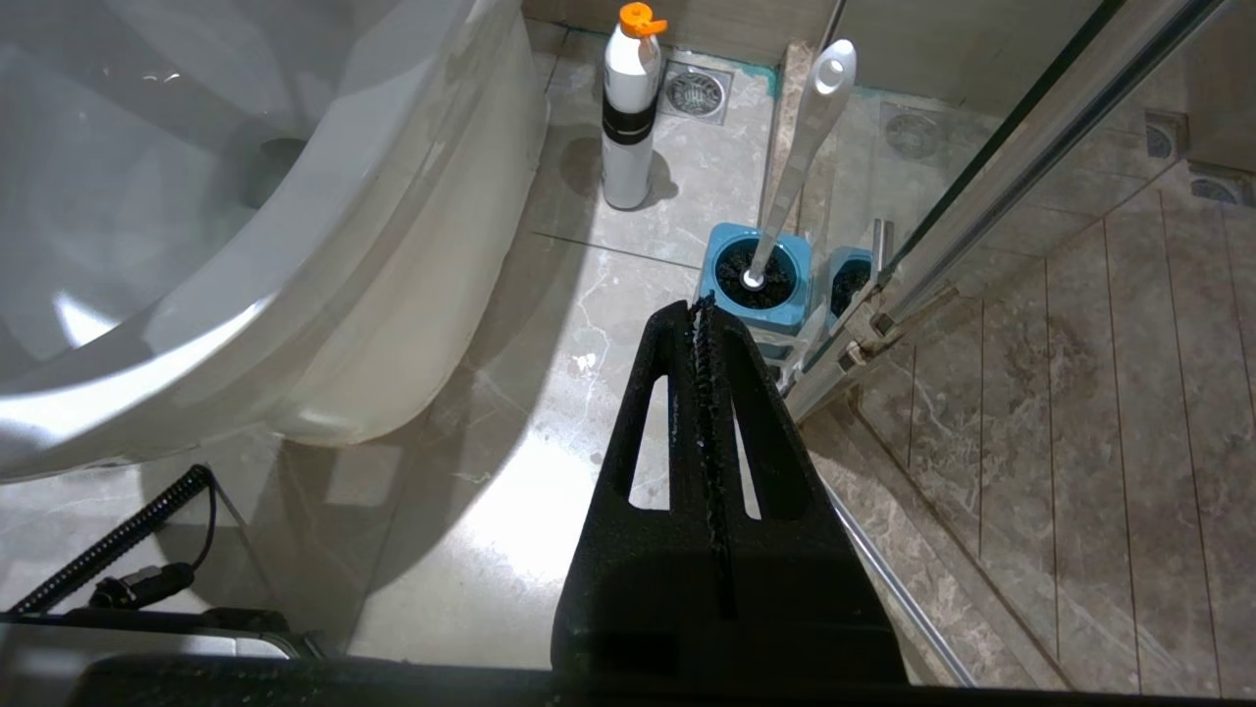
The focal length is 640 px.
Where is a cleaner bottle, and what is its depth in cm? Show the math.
Pixel: (628, 108)
Edge pixels: (601, 104), (656, 107)
Size in pixels = sqrt((656 - 601)**2 + (107 - 104)**2) = 55 px
Actual size ~ 5.6 cm
Depth = focal length * actual size / size in pixels = 640 * 5.6 / 55 = 65.2 cm
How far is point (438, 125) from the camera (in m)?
0.415
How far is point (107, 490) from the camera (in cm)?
66.0
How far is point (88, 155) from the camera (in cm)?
48.3
